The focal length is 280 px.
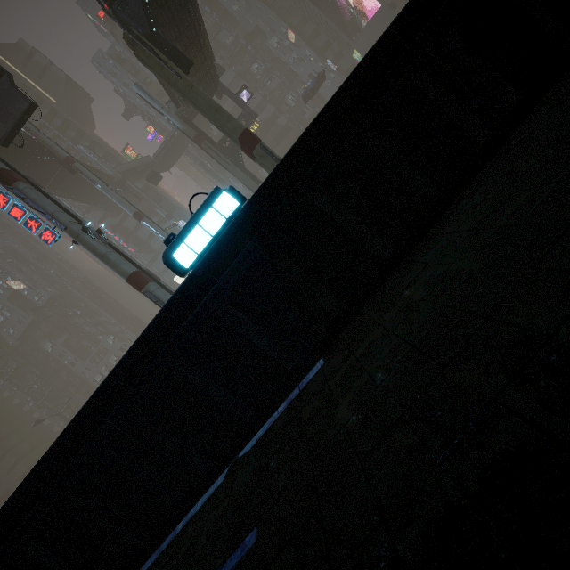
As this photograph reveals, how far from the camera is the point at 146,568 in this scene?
3732 millimetres

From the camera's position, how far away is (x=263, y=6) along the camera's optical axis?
52625 millimetres

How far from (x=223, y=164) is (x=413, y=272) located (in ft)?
105

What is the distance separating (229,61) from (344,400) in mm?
67828

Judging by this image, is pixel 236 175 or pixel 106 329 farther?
pixel 106 329

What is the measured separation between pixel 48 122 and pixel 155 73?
5510cm

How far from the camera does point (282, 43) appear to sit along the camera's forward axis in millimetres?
53375

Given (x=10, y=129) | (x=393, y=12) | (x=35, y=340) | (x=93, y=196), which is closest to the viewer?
(x=10, y=129)

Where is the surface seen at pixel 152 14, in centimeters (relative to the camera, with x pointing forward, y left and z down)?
(1594, 740, -1512)

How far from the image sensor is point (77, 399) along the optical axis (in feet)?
194

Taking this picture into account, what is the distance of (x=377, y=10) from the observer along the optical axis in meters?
55.2

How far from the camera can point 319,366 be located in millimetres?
3561

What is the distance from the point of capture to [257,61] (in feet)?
176

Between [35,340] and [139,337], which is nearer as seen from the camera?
[139,337]

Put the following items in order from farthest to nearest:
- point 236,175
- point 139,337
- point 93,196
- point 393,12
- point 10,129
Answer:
point 393,12
point 93,196
point 236,175
point 10,129
point 139,337

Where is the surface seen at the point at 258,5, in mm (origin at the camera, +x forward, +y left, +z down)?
(52688, 4857, -51617)

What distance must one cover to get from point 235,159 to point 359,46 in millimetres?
40973

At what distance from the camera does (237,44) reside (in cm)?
5134

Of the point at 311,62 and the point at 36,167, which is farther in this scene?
the point at 311,62

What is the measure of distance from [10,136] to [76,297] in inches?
1993

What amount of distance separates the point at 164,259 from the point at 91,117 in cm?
8216

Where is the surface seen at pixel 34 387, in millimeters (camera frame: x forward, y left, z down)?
(60375, 53111, 21792)

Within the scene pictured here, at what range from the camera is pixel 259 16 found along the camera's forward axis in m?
52.8
